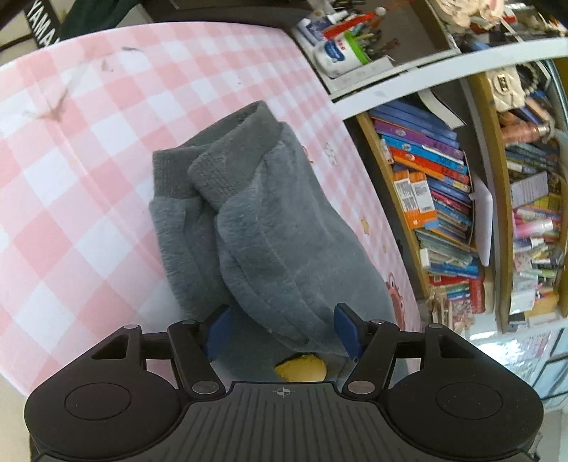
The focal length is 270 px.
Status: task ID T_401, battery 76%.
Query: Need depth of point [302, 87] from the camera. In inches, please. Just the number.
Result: 14.8
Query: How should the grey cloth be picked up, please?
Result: Pinch a raised fold gently
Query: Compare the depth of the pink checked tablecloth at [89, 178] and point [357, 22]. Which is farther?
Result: point [357, 22]
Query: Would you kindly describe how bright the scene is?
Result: The scene is well lit, with the table and shelves clearly visible.
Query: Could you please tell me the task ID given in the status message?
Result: T_401
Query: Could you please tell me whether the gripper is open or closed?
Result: Open
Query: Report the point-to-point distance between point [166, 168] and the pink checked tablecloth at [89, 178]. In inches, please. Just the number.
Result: 1.9
